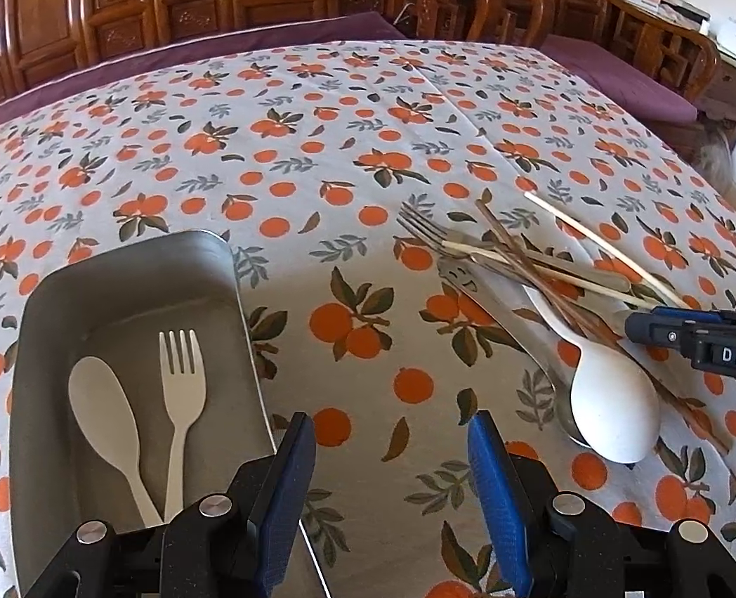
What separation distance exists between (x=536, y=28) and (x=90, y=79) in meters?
1.04

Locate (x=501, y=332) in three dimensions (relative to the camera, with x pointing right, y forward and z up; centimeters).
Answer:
(7.9, 24.8, -2.0)

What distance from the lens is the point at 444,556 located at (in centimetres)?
16.6

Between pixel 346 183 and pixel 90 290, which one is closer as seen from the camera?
pixel 90 290

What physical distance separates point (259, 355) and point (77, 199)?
254mm

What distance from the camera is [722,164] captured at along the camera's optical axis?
1.26 m

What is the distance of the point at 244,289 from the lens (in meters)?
0.26

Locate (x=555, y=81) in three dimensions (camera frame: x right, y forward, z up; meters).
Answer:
(0.277, 0.550, 0.332)

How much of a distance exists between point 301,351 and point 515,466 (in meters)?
0.16

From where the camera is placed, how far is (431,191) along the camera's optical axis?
333 millimetres

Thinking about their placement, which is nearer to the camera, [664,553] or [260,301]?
[664,553]

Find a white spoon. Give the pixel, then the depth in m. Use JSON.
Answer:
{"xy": [612, 400], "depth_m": 0.178}

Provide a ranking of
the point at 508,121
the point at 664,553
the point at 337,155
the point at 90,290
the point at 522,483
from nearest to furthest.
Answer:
1. the point at 664,553
2. the point at 522,483
3. the point at 90,290
4. the point at 337,155
5. the point at 508,121

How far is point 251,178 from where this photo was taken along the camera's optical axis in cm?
33.6

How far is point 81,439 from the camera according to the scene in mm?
188

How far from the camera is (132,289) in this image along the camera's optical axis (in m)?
0.23

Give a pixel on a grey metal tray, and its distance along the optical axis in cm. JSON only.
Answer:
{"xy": [64, 315], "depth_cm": 20.5}

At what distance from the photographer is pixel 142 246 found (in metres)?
0.21

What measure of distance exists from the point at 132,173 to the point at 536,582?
41.1 centimetres

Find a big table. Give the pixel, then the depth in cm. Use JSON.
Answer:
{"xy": [324, 133], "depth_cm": 38.6}
